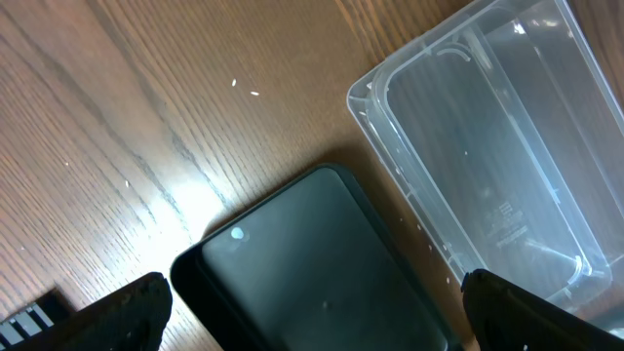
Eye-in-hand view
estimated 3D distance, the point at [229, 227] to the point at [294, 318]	120 mm
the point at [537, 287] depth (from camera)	340 mm
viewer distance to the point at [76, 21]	281 mm
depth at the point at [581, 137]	318 mm
